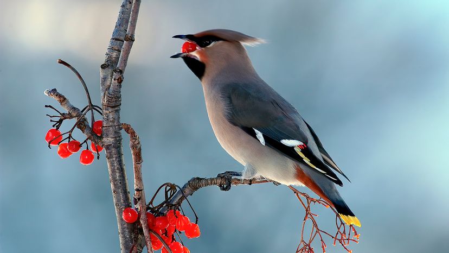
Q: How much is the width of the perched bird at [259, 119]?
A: Roughly 5.4 cm.
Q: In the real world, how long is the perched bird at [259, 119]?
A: Roughly 18.0 cm.
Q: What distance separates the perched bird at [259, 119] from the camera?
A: Roughly 56.1 cm.
